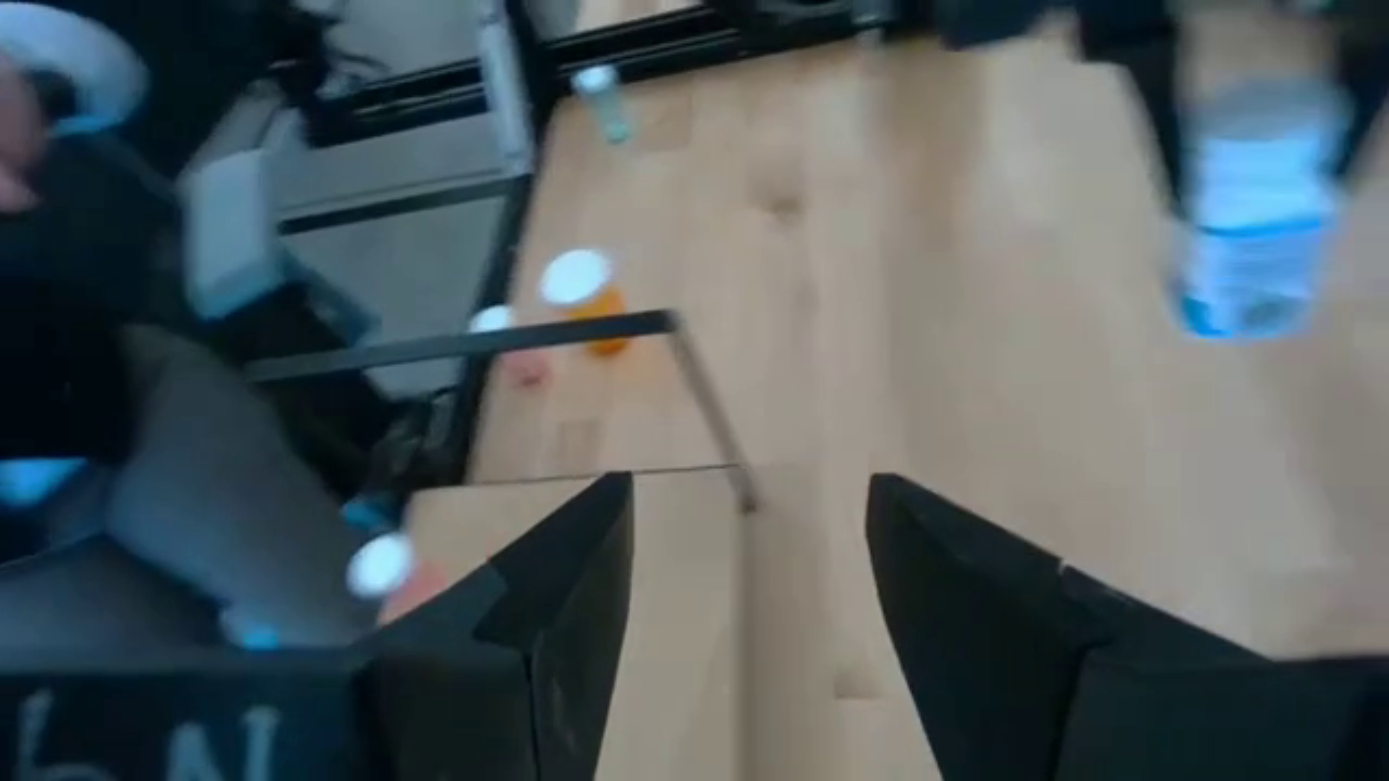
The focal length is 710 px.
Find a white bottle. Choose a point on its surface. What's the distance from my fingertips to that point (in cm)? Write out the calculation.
Where the fingertips would meet: pixel (763, 508), depth ≈ 10.9 cm
White bottle: pixel (1262, 198), depth ≈ 22.3 cm
Forward = object depth - fingertip depth = 22.3 - 10.9 = 11.4 cm
Right of the fingertips ≈ 17.2 cm
Down from the fingertips ≈ -8.0 cm
Total distance = √(forward² + right² + down²) = √(11.4² + 17.2² + (-8.0)²) = 22.1 cm
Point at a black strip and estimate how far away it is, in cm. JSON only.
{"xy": [623, 326], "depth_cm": 26.7}
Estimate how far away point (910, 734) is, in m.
0.329
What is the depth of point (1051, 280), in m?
0.437
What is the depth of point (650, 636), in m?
0.338
